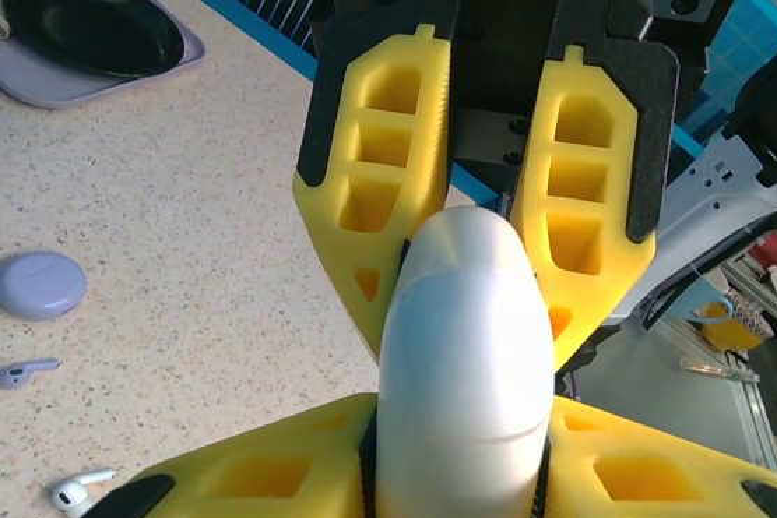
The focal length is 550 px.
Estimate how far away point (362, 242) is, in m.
0.10
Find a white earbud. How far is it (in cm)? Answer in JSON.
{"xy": [77, 492], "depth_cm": 31.6}
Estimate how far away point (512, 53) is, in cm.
13.5
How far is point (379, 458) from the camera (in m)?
0.07
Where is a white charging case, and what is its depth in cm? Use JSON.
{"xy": [463, 363], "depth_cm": 5.9}
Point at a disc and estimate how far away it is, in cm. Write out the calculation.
Pixel: (38, 282)
Endpoints: (44, 250), (44, 319)
Apparent size = 319 - 250 = 69 px
True size ~ 4.8 cm
Depth = focal length * true size / apparent size = 550 * 4.8 / 69 = 38.3 cm
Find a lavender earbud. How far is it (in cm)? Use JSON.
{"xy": [25, 373], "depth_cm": 33.0}
